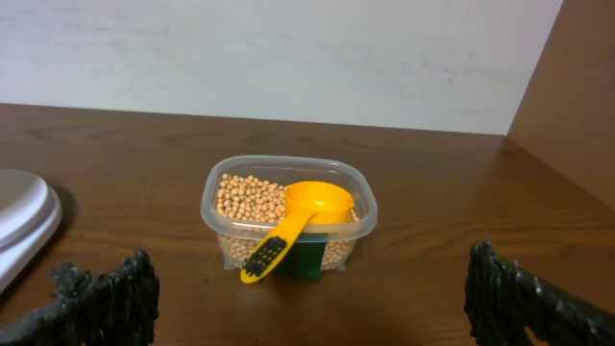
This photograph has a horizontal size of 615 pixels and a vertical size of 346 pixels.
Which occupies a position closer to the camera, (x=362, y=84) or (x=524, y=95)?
(x=362, y=84)

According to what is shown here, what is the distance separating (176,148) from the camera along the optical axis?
48.4 centimetres

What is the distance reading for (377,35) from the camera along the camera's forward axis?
1.796 ft

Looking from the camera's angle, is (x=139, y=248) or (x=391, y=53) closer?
(x=139, y=248)

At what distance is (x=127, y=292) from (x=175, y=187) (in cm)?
34.0

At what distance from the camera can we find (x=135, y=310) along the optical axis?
0.09m

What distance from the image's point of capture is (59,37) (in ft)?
1.66

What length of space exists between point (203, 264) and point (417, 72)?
508 mm

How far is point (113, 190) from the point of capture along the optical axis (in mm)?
383

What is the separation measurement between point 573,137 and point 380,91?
34.4 cm

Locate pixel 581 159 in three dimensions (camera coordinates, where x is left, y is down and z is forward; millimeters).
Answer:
(-473, -21, 527)

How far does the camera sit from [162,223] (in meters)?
0.34

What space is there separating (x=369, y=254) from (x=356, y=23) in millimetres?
397

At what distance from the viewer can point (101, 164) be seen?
1.398ft

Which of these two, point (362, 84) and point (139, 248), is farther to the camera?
point (362, 84)

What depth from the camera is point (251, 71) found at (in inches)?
22.06

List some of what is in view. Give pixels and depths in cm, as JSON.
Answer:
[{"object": "yellow scoop", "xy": [299, 218], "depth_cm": 25.6}]

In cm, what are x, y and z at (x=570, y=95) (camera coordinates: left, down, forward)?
(-47.1, -13.4, 54.7)
